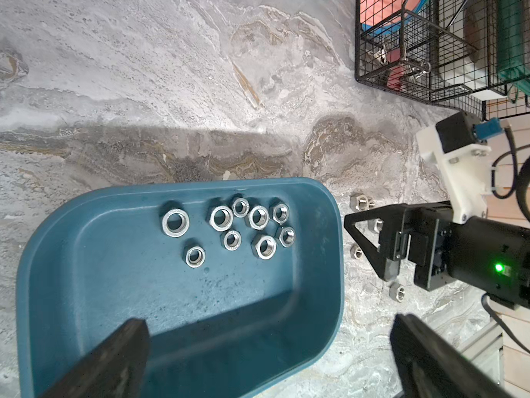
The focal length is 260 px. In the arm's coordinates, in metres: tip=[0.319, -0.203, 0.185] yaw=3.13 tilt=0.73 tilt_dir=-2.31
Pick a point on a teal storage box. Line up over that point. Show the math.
Teal storage box: at (242, 318)
Going straight down, the gripper lands at: (176, 244)
Offset right in the picture ≈ 0.068 m
Offset up in the picture ≈ -0.078 m
Picture right, in the arm's axes = (cos(yaw), sin(yaw)) = (cos(3.13), sin(3.13)) = (-1.000, 0.012)
Picture up, in the arm's axes = (-sin(yaw), cos(yaw)) = (-0.012, -1.000)
Move = offset right * picture right + offset up * picture up = 0.068 * (-1.000, 0.012) + (-0.078) * (-0.012, -1.000) = (-0.067, 0.079) m
New position = tip + move = (0.319, -0.203) + (-0.067, 0.079) = (0.252, -0.124) m
Length of the move = sqrt((-0.067)^2 + 0.079^2) = 0.104 m
Lined up already (within 0.02 m)? 0.104 >= 0.02, so no
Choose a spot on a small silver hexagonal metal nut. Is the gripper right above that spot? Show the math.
Small silver hexagonal metal nut: at (396, 289)
Going straight down, the gripper lands at: (176, 244)
Offset right in the picture ≈ 0.322 m
Offset up in the picture ≈ -0.093 m
Picture right, in the arm's axes = (cos(yaw), sin(yaw)) = (cos(3.13), sin(3.13)) = (-1.000, 0.012)
Picture up, in the arm's axes = (-sin(yaw), cos(yaw)) = (-0.012, -1.000)
Move = offset right * picture right + offset up * picture up = 0.322 * (-1.000, 0.012) + (-0.093) * (-0.012, -1.000) = (-0.321, 0.097) m
New position = tip + move = (0.319, -0.203) + (-0.321, 0.097) = (-0.002, -0.106) m
Length of the move = sqrt((-0.321)^2 + 0.097^2) = 0.335 m
Lined up (within 0.02 m)? 0.335 >= 0.02, so no
